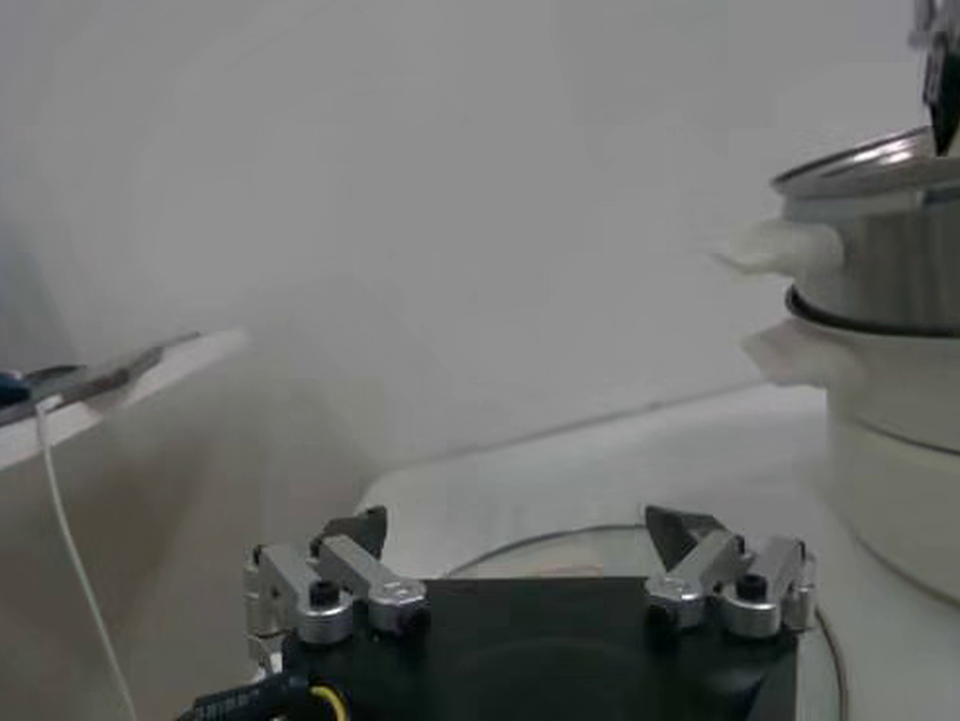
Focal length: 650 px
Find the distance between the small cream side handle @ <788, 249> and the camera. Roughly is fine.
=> I'd estimate 31 centimeters.
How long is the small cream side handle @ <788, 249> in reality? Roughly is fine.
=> close to 6 centimeters
